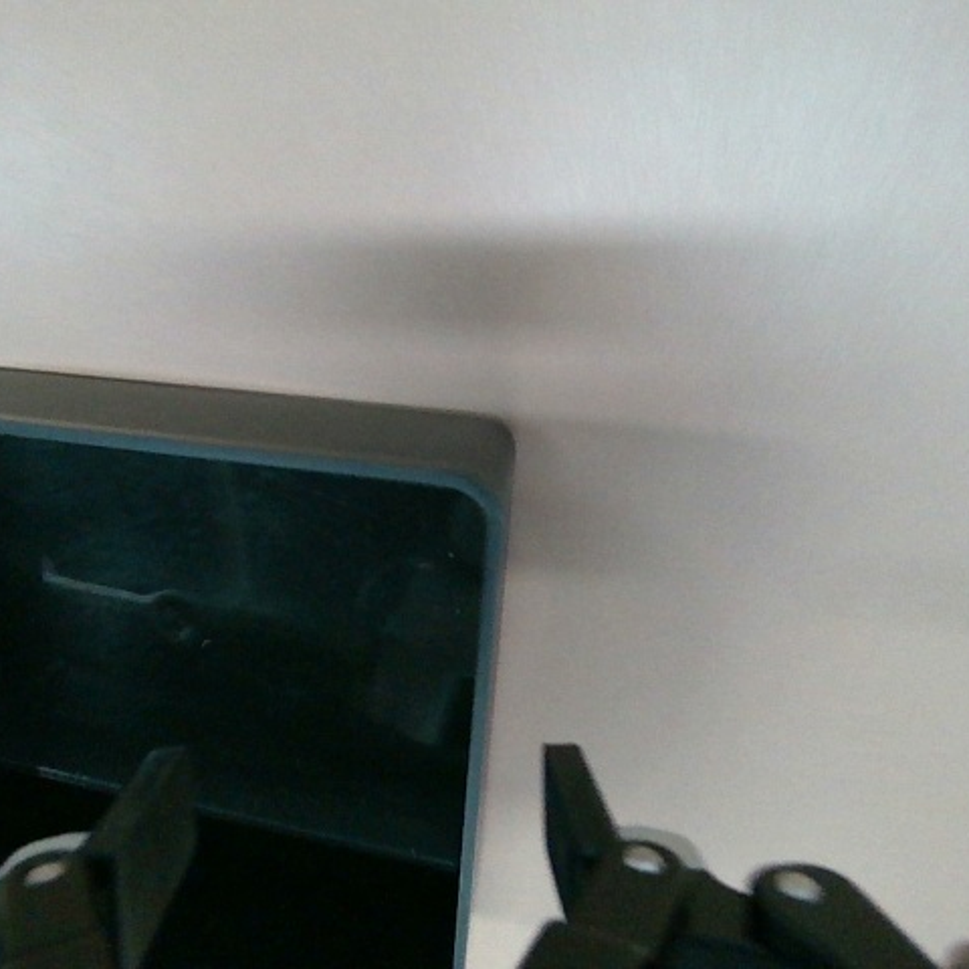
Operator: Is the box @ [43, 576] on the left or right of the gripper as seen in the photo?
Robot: left
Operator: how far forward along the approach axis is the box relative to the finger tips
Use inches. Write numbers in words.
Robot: nine inches
